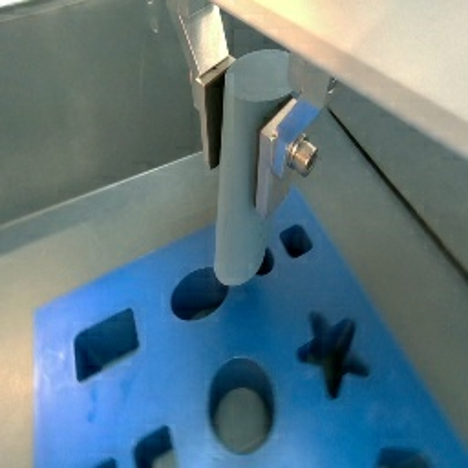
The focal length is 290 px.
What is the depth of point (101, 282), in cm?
22.1
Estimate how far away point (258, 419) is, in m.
0.21
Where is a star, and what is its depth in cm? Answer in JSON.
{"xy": [329, 346], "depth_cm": 20.7}
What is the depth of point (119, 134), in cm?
33.0
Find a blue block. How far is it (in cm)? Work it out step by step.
Pixel: (132, 370)
Edge pixels: (35, 329), (386, 329)
Span in pixels = 386 − 35 = 351 px
Real span ≈ 24.7 cm
Distance = focal length × real span / span in pixels = 290 × 24.7 / 351 = 20.4 cm
